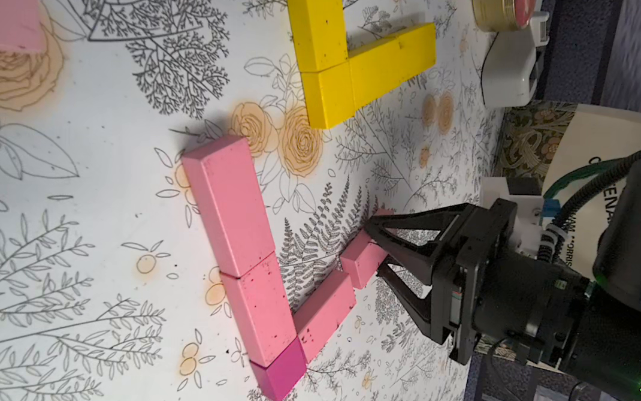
[INFO] point 91,283 camera depth: 16.6 cm
[INFO] estimated depth of point 348,285: 28.8 cm
[INFO] point 341,279 / point 445,397 distance: 38.9 cm
[INFO] distance camera to point 492,260: 25.0 cm
[INFO] spatial distance point 91,283 to point 97,344: 2.5 cm
